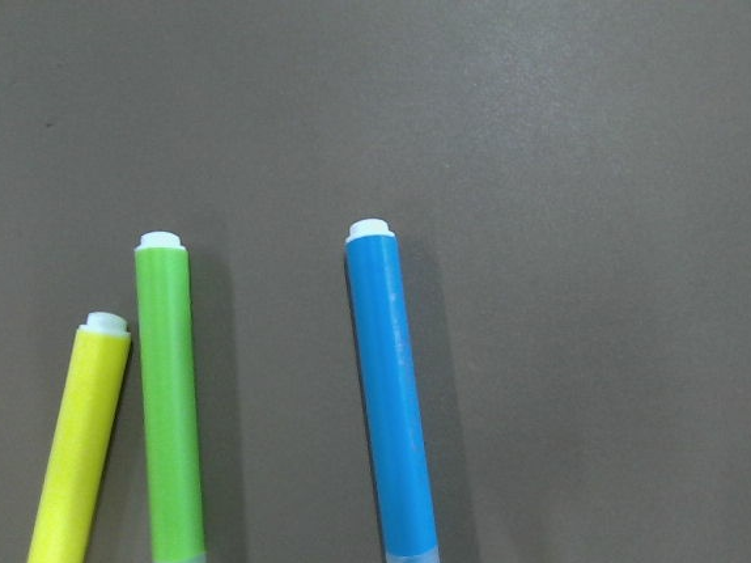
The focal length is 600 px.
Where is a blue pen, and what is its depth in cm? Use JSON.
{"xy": [406, 513], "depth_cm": 17.2}
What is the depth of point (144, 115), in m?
0.203
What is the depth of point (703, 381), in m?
0.182
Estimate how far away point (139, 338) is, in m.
0.194
